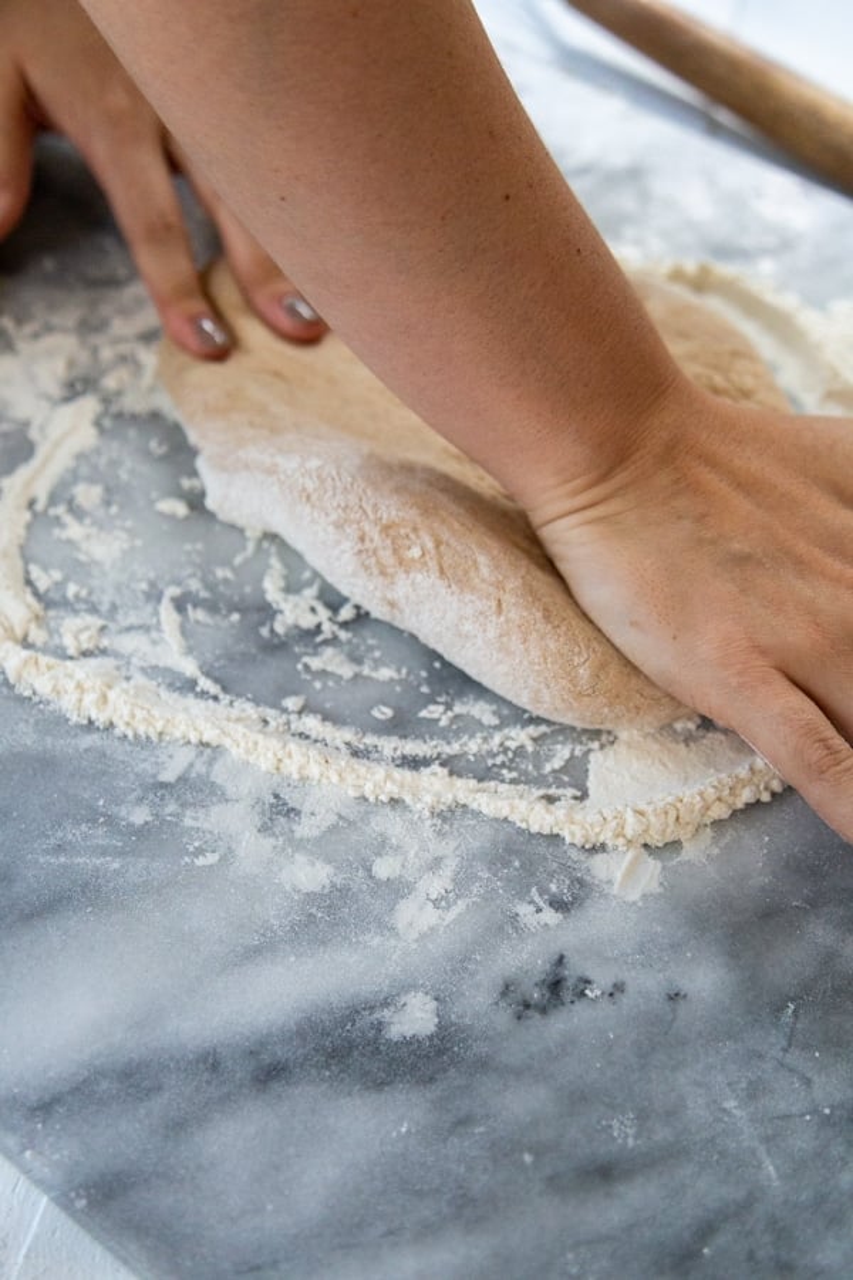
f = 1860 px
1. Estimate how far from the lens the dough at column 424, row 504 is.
About 62.8 cm
